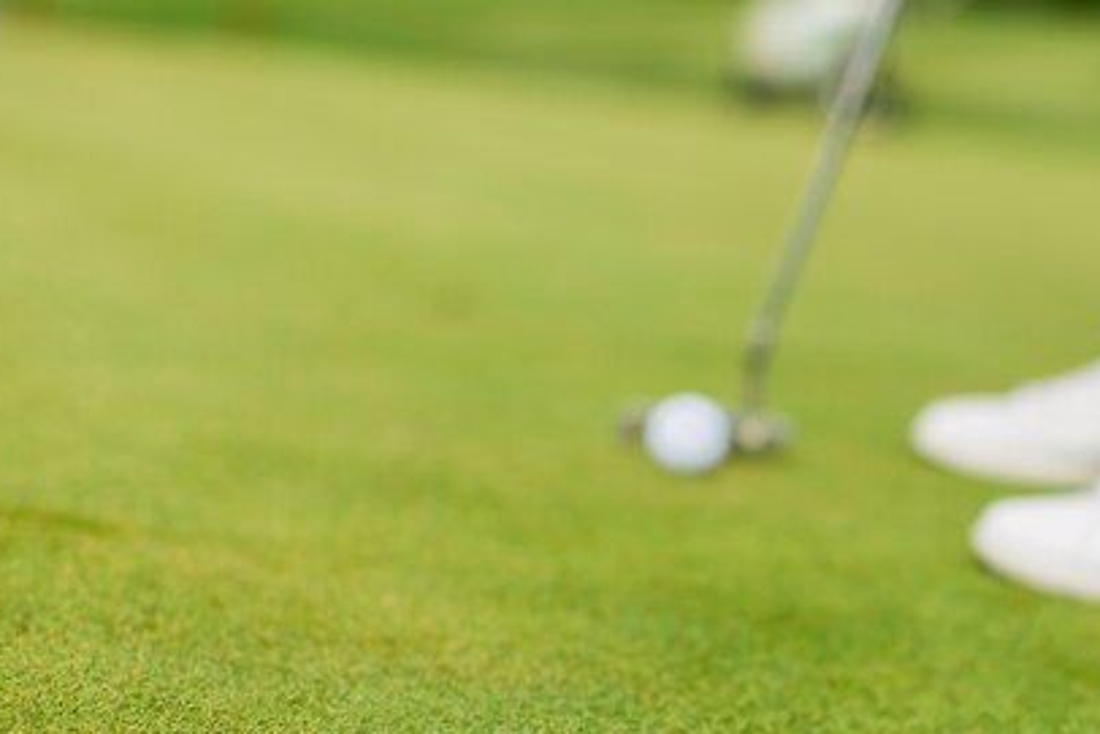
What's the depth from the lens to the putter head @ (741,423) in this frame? Looks like 156.4 centimeters.
